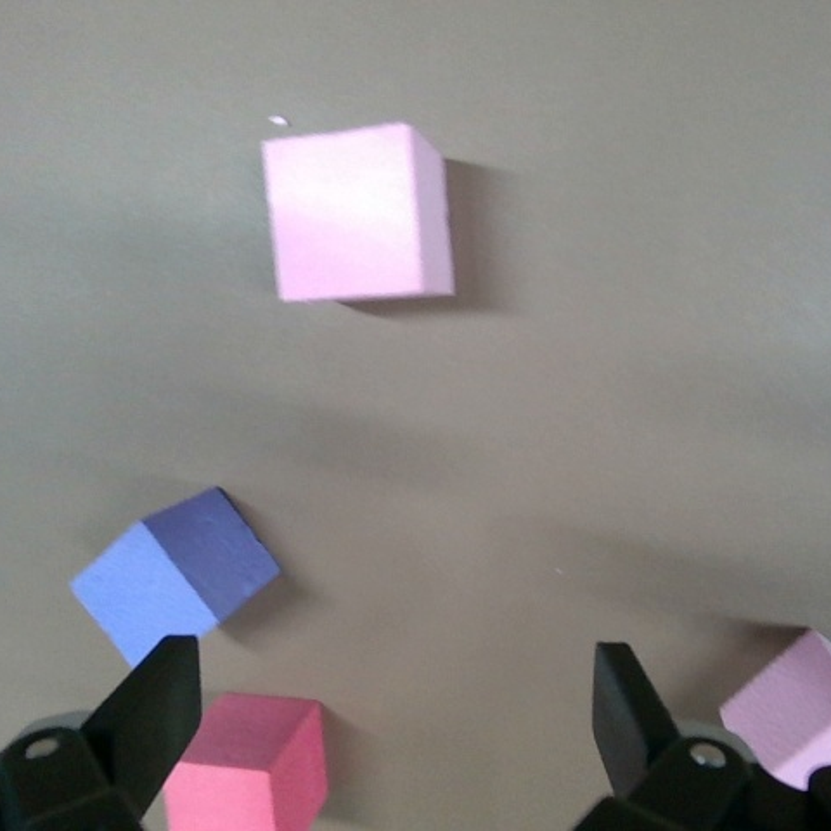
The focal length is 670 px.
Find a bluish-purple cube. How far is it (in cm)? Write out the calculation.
Pixel: (186, 563)
Opposite edges: (134, 524), (213, 627)
Size in pixels = sqrt((213 - 134)^2 + (627 - 524)^2) = 130 px
Actual size ≈ 5.9 cm
Depth = focal length * actual size / size in pixels = 670 * 5.9 / 130 = 30.4 cm
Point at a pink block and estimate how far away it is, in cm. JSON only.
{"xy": [251, 771], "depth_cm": 31.6}
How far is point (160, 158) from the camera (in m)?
0.335
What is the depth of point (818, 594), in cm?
30.1
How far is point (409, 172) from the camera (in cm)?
24.9
